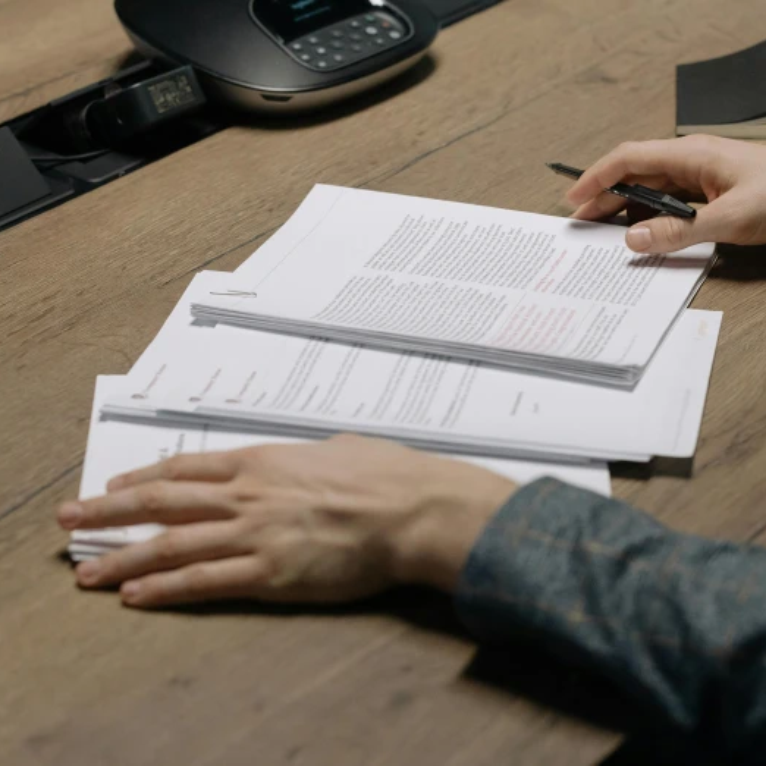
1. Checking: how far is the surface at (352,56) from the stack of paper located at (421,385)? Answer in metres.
The distance from the surface at (352,56) to the stack of paper located at (421,385) is 0.37 m.
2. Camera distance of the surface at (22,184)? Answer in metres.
The depth of the surface at (22,184) is 1.24 m.
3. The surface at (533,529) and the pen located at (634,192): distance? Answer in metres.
Taking depth into account, the surface at (533,529) and the pen located at (634,192) are 0.32 m apart.
